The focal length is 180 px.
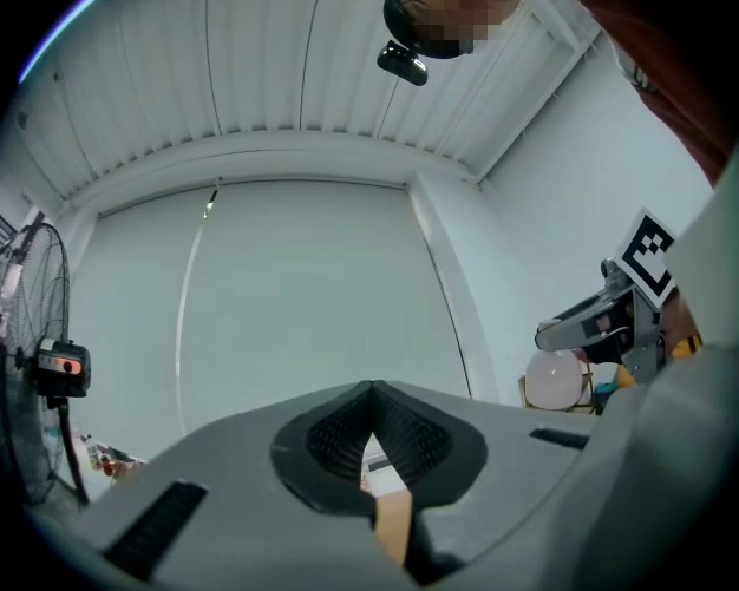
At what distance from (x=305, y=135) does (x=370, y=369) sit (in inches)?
75.49

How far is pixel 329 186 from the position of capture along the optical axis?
1401 millimetres

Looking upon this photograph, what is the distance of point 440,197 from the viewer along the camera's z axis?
1438 millimetres

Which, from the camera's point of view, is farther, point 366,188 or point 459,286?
point 366,188

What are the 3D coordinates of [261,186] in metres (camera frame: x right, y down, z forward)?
(-0.904, -0.913, 1.219)

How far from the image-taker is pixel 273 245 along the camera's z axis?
41.81 inches

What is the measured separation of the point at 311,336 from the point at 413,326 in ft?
2.085

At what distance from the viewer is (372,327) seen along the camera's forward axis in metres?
1.047

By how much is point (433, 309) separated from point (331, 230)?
926 mm

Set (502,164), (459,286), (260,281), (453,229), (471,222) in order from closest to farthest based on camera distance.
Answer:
(260,281) → (459,286) → (453,229) → (471,222) → (502,164)

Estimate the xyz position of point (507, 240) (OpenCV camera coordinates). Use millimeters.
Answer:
(1451, -583, 1566)

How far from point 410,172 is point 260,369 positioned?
6.675 ft

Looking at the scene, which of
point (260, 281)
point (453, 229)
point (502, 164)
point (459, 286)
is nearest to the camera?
point (260, 281)

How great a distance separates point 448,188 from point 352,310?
1.573m

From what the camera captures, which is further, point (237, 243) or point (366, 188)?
point (366, 188)

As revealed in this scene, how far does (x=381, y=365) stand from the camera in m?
0.978

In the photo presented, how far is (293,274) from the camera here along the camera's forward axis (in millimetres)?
1033

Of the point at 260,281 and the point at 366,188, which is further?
the point at 366,188

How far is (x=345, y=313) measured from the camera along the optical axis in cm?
103.4

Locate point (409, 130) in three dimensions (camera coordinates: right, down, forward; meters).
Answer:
(0.396, -1.639, 1.364)

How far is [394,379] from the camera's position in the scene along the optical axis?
0.965 m

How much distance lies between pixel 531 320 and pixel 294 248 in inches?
77.67

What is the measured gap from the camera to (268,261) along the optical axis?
1.018 m
